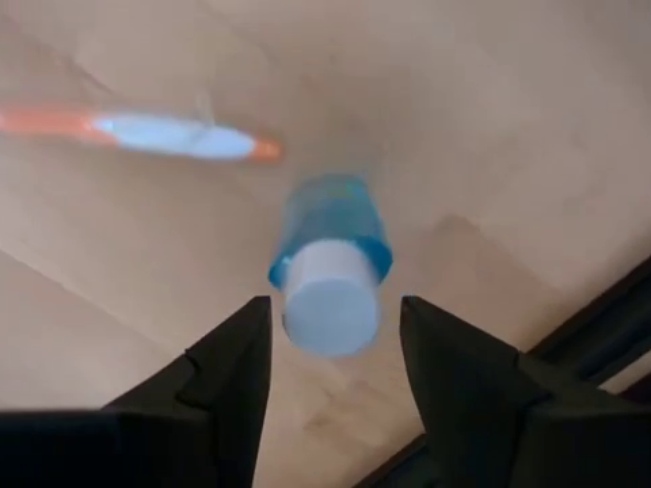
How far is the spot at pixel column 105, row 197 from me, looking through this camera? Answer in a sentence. From the viewpoint of this photo, the spot at pixel column 105, row 197 is 7.1 in away.
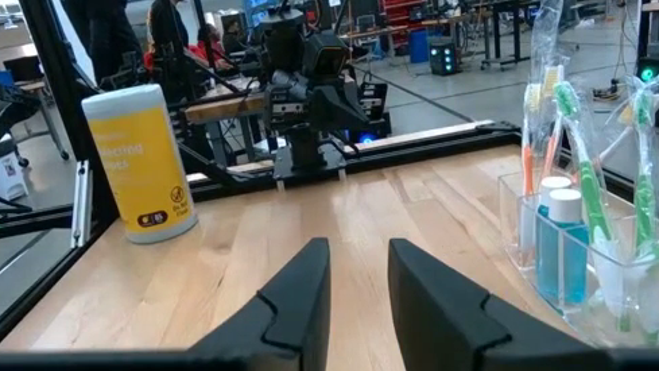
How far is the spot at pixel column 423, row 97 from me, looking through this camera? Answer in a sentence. From the viewpoint of this photo, the spot at pixel column 423, row 97 is 209.0 in away.
